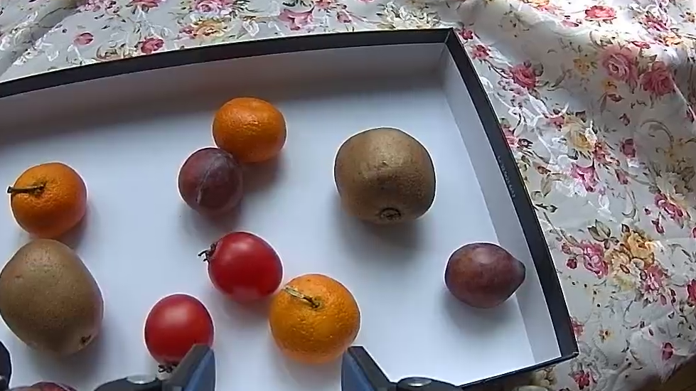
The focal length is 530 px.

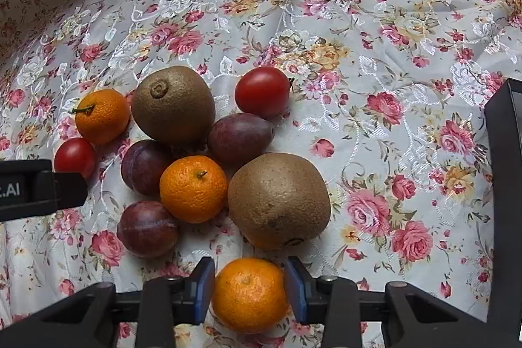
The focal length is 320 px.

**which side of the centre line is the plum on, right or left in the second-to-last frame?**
right

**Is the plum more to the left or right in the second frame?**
left

